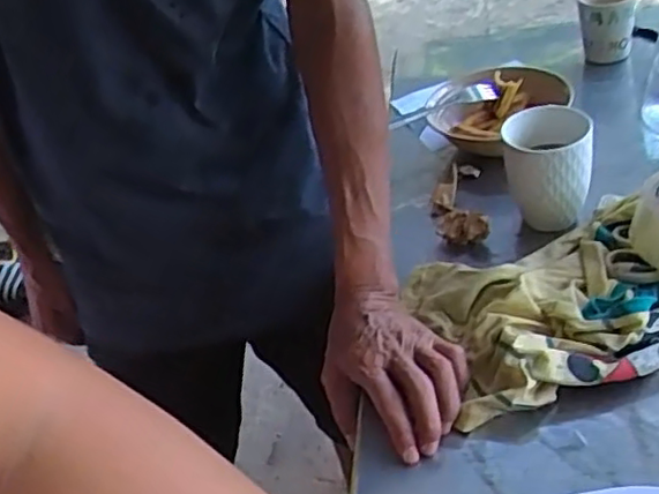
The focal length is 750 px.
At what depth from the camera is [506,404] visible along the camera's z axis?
1.856 ft

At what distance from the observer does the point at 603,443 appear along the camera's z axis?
0.543 m

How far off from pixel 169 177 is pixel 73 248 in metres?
0.166

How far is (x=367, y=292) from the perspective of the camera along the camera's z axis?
0.654 meters

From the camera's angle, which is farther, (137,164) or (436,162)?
(436,162)

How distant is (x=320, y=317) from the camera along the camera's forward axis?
78.2 cm

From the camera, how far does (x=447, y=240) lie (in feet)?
2.507

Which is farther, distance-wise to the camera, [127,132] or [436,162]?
[436,162]

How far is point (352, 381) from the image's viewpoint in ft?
2.023

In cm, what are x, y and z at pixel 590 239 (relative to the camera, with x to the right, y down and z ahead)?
(24.7, -0.7, 70.1)

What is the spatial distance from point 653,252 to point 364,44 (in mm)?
317

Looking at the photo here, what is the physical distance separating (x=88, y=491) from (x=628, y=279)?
1.732 feet

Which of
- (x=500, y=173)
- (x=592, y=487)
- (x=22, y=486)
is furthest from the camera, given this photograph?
(x=500, y=173)

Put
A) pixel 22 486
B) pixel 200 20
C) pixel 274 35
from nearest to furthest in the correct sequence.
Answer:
1. pixel 22 486
2. pixel 200 20
3. pixel 274 35

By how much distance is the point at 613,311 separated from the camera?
23.53 inches

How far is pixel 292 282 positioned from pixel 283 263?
0.023 meters

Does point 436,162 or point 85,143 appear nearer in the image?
point 85,143

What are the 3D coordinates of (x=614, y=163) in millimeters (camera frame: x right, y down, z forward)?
(324, -95, 842)

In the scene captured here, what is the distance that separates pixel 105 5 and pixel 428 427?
0.426 metres

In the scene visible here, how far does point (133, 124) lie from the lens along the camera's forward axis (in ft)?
2.185

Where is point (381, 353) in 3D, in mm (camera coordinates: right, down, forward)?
(42, 86, 603)

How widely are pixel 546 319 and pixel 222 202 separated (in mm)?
320

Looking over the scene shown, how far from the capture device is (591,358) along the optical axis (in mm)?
574
